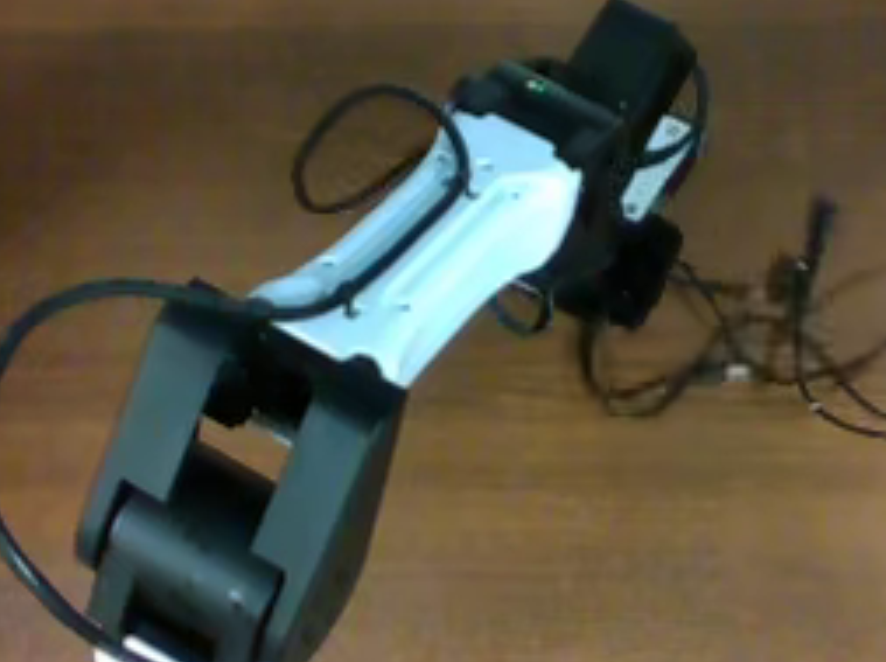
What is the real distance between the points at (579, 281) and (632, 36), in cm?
14.2
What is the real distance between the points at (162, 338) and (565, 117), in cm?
22.7
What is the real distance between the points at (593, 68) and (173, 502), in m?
0.321
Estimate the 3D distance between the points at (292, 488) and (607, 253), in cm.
33.0
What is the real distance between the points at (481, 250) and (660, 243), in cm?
26.5
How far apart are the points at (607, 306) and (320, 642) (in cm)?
32.7
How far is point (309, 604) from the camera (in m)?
0.557
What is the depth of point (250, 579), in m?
0.560
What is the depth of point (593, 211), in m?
0.724
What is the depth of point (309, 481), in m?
0.545
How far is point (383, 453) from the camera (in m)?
0.550
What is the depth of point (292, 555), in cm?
55.1
